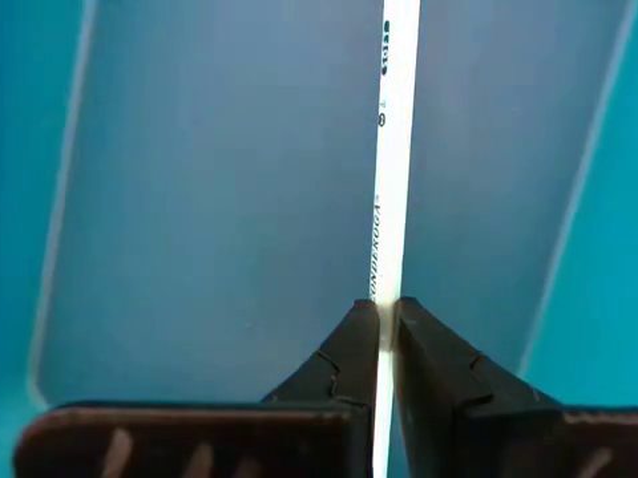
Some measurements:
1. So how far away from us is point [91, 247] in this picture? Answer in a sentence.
It's roughly 15.0 cm from the lens.
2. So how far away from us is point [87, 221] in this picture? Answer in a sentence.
It's roughly 14.9 cm from the lens.
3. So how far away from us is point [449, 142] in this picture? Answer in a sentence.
It's roughly 13.4 cm from the lens.
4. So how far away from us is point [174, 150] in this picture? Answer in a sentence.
It's roughly 14.4 cm from the lens.
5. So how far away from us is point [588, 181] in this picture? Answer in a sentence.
It's roughly 12.9 cm from the lens.
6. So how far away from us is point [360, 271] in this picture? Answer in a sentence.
It's roughly 14.1 cm from the lens.
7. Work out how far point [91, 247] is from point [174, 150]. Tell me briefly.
About 4.4 cm.
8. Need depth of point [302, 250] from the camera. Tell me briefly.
14.3 cm, roughly.
